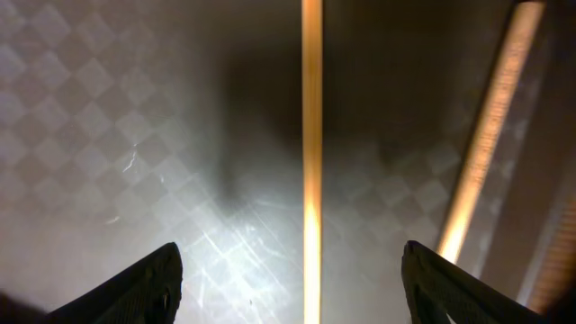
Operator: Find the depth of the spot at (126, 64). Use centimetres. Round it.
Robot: 12
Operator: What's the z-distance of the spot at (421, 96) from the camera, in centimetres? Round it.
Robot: 12
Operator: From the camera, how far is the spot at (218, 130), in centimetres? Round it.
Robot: 13
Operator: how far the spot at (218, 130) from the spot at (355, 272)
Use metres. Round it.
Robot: 0.09
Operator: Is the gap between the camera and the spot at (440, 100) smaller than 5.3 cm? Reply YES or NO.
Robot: NO
